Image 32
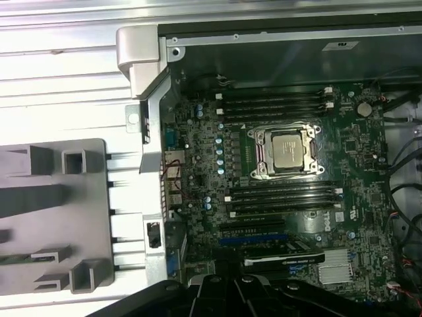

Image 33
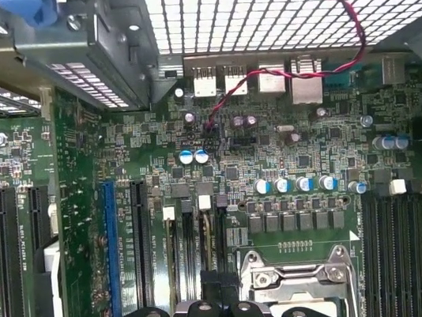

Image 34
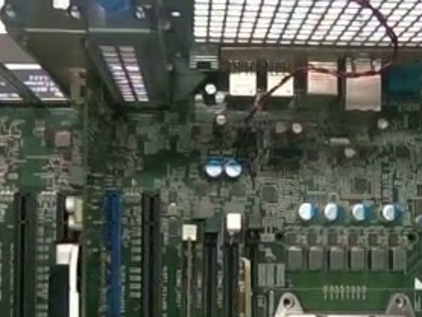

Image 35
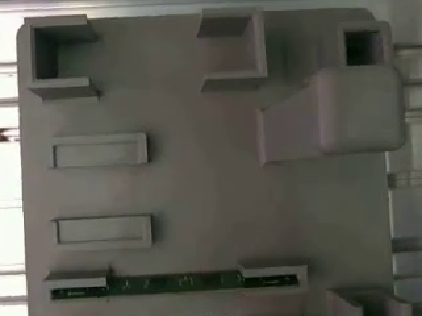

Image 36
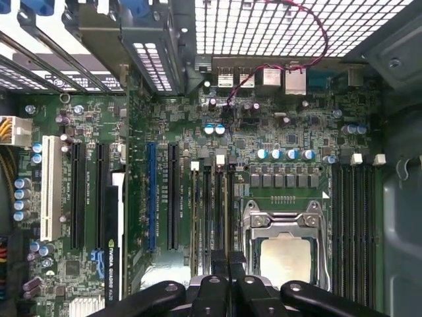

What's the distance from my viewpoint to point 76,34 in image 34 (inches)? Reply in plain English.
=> 7.7 inches from the camera.
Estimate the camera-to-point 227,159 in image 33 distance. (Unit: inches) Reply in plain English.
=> Roughly 7.7 inches from the viewpoint.
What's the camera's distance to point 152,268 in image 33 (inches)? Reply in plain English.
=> Close to 7.6 inches.
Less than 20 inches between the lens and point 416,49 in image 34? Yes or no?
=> Yes.
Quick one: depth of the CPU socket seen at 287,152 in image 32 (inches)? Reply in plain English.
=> Close to 13.9 inches.
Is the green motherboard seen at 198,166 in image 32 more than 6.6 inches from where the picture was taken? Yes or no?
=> Yes.
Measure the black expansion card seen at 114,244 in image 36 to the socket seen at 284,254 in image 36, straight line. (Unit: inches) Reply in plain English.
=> Roughly 5.5 inches.
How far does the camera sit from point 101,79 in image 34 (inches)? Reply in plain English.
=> Maybe 9.8 inches.
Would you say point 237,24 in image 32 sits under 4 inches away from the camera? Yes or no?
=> No.
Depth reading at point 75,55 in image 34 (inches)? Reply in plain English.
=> 8.5 inches.
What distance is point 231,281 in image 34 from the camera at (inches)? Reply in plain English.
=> Close to 11.5 inches.
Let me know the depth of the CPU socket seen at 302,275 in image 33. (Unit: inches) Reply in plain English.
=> Roughly 7.7 inches.
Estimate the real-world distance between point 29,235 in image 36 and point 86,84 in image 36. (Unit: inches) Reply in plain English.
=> 5.3 inches or so.
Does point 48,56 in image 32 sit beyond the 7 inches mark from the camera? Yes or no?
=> Yes.
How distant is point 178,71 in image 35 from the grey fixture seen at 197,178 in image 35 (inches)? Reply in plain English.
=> About 2.5 inches, straight-line.
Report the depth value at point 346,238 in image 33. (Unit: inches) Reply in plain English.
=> About 7.9 inches from the camera.
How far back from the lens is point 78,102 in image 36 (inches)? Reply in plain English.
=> Depth: 9.0 inches.
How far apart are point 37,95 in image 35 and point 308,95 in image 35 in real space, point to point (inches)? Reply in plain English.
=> I'd say 6.3 inches.
